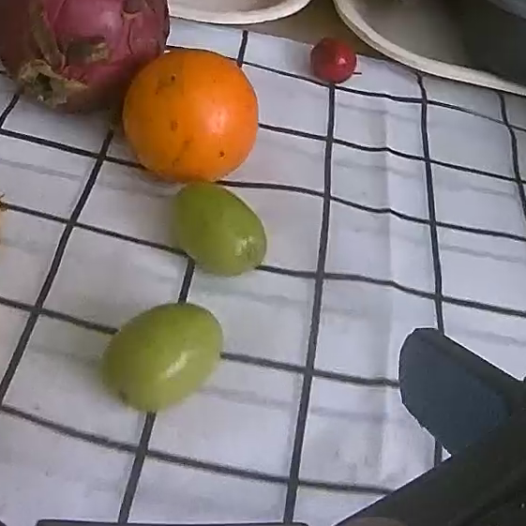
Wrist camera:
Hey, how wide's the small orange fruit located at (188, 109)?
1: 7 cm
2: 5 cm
2
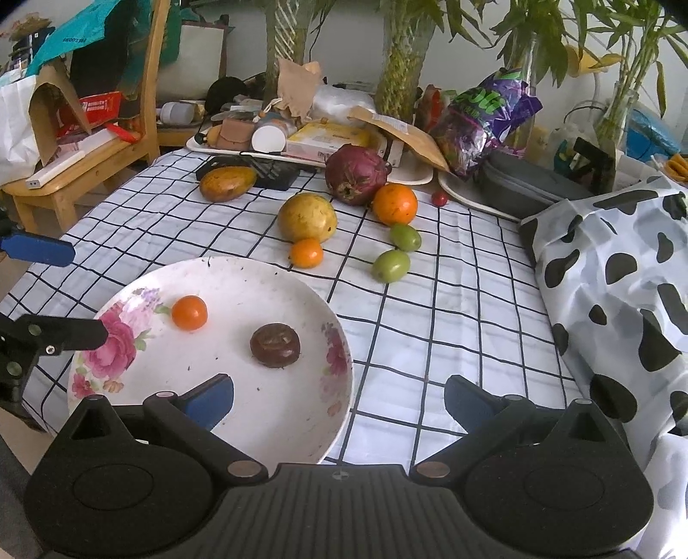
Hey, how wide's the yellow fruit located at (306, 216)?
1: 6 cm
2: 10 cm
1
